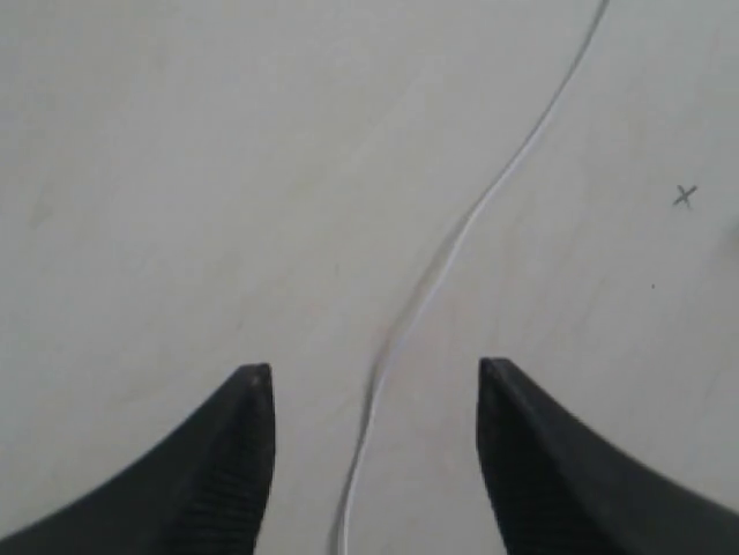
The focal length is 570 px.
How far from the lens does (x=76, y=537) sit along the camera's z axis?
0.203ft

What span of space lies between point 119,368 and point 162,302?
27 millimetres

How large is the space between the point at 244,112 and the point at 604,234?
132 millimetres

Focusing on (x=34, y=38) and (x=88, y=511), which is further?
(x=34, y=38)

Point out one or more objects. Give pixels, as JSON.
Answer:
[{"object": "cable", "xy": [439, 279]}]

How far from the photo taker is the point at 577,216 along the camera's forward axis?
20.0cm

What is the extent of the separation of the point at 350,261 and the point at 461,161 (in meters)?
0.052

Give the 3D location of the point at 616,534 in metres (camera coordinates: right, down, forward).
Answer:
(0.026, 0.030, 0.060)

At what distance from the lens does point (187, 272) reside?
0.195 m

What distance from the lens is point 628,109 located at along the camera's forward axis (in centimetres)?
19.9

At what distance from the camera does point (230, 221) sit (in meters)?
0.195

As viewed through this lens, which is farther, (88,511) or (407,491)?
(407,491)

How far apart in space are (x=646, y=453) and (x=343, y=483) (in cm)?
10.9

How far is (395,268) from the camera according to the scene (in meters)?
0.198

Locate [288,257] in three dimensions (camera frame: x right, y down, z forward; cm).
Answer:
(-2.7, 0.2, 19.6)

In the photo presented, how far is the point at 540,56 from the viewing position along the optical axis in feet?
0.647

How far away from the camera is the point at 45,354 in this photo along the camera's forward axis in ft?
0.637
